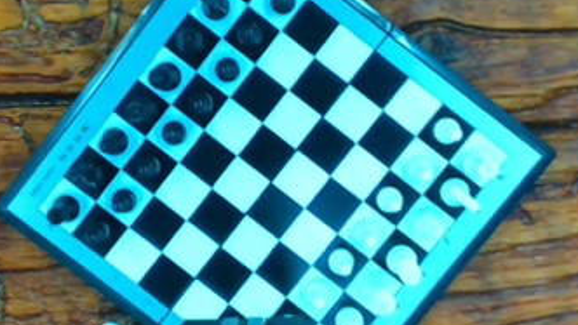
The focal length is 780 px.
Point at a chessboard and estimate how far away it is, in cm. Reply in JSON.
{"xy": [279, 172], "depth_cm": 42.3}
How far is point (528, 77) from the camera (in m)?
0.431
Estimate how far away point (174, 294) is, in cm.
43.1
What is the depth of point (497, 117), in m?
0.418
